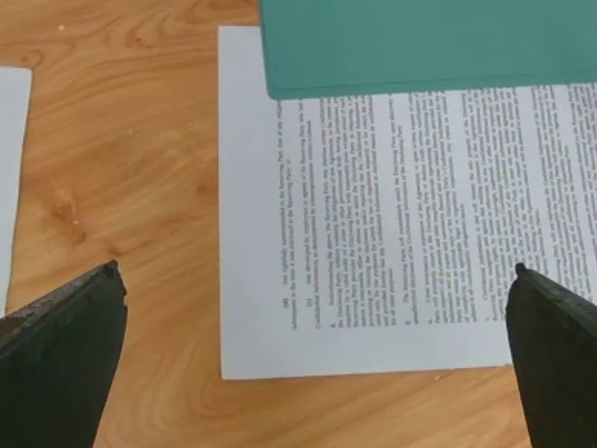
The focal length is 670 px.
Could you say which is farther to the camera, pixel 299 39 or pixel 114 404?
pixel 299 39

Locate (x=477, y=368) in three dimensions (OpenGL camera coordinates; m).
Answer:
(0.101, -0.082, -0.375)

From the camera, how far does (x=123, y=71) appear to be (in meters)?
0.393

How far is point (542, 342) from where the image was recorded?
12.5 cm

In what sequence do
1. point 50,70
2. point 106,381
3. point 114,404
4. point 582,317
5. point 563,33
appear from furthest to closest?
point 563,33
point 50,70
point 114,404
point 106,381
point 582,317

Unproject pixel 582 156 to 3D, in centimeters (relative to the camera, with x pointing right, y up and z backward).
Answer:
(17.9, 4.3, -41.2)

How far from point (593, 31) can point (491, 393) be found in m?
0.248

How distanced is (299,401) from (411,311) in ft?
0.263

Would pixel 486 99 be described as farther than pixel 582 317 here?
Yes

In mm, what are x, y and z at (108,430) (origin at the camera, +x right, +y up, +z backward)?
(-98, -106, -348)

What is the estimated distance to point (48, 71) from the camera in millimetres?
388

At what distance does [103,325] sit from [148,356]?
0.231 m

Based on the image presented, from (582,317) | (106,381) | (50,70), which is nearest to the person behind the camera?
(582,317)

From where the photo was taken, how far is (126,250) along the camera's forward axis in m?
0.370

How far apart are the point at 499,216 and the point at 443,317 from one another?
72 millimetres

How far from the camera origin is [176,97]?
39.3 centimetres

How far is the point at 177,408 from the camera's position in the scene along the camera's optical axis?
0.354 m

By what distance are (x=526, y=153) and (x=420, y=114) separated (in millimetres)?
71

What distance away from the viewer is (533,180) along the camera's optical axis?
0.404 m

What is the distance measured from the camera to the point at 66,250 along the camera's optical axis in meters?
0.366

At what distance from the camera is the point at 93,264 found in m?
0.366

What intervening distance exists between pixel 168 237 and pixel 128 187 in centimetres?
3.7

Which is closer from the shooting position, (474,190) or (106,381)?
(106,381)
